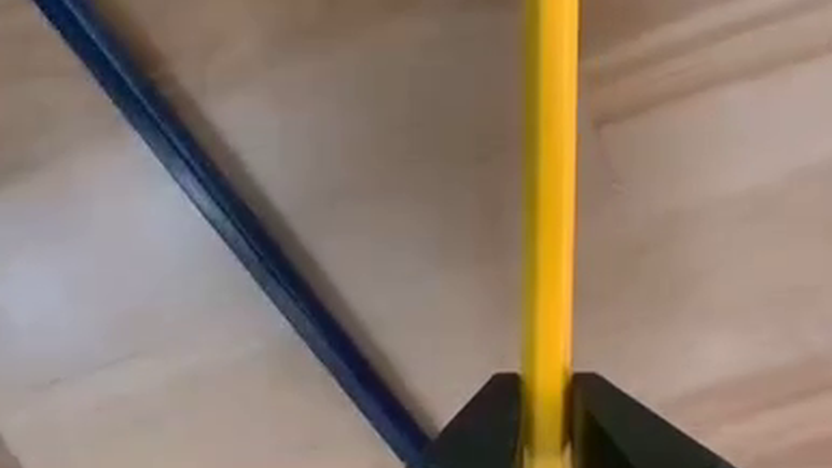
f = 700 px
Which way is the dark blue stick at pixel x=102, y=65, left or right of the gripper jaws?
Left.

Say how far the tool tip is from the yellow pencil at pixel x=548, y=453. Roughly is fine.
1 centimeter.

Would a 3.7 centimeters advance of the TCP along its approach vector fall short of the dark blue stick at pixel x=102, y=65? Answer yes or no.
No.

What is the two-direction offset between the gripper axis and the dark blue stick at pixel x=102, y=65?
The gripper should go 7.3 centimeters to the left and 4.9 centimeters up.

